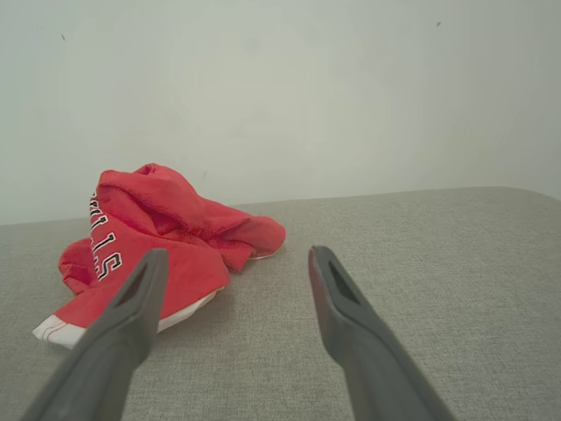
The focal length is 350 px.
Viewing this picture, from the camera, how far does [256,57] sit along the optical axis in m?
0.57

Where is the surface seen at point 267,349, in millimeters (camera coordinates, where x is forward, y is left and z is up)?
(228, 8, -94)

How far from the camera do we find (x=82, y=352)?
0.07 metres

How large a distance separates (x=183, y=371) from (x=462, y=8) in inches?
24.28

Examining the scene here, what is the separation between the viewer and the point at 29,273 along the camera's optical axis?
32.8 centimetres

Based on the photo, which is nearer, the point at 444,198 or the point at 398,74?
the point at 444,198

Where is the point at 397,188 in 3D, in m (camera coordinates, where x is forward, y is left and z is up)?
(0.646, -0.208, 0.037)

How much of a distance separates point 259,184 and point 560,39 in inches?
19.97

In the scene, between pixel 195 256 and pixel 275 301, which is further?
pixel 275 301

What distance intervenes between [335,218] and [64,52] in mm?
509

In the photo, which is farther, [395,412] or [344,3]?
[344,3]

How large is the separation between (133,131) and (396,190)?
1.544 feet

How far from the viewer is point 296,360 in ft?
0.72

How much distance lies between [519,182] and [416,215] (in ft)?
1.17

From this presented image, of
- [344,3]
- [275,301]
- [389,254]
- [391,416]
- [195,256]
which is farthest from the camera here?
[344,3]

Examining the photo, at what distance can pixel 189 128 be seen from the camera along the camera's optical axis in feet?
1.99

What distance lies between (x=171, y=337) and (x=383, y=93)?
0.51 m

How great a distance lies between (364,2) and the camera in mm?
549

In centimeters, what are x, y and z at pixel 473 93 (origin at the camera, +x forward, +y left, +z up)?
(59.2, -30.4, 18.3)

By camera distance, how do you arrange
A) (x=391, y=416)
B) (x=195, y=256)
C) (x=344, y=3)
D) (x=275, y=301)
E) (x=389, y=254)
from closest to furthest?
(x=391, y=416) < (x=195, y=256) < (x=275, y=301) < (x=389, y=254) < (x=344, y=3)

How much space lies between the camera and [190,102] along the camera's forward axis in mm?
591

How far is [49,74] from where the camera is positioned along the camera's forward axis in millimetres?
569

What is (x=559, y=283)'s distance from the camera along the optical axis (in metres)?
0.28
